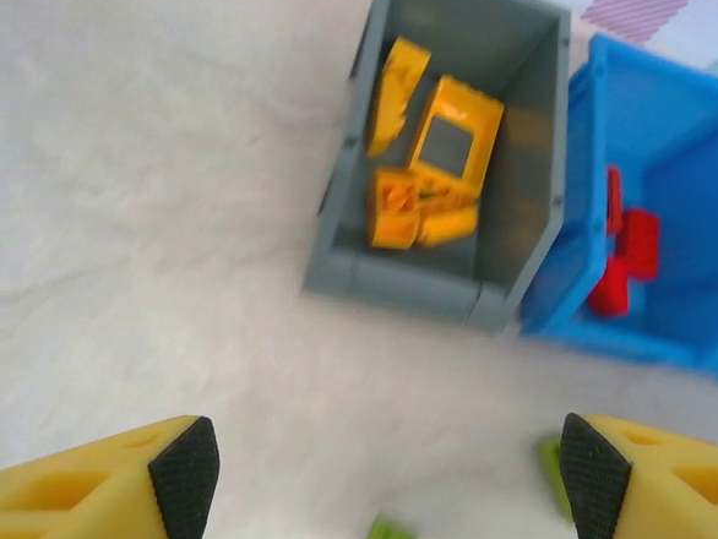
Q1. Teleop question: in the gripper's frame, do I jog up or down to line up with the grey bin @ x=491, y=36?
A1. up

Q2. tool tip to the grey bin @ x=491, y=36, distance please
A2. around 38.8 centimeters

